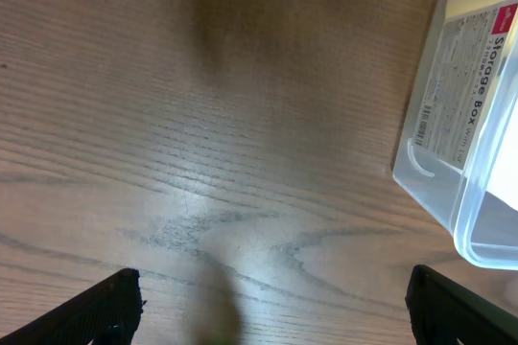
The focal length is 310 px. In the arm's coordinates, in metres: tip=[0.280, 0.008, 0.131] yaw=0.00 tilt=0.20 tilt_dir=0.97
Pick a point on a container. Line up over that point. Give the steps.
Container: pixel (443, 148)
Spot straight below the gripper: (245, 162)
Offset right in the picture: about 0.109 m
Offset up in the picture: about 0.024 m
Picture right, in the arm's axes = (cos(yaw), sin(yaw)) = (cos(0.00), sin(0.00)) = (1.000, 0.000)
Picture up, in the arm's axes = (-sin(yaw), cos(yaw)) = (0.000, 1.000)
Move = offset right * picture right + offset up * picture up = 0.109 * (1.000, 0.000) + 0.024 * (0.000, 1.000) = (0.109, 0.024) m
New position = tip + move = (0.280, 0.008) + (0.109, 0.024) = (0.389, 0.032) m
Distance to move = sqrt(0.109^2 + 0.024^2) = 0.112 m
Lined up already (within 0.02 m)? 0.112 >= 0.02, so no
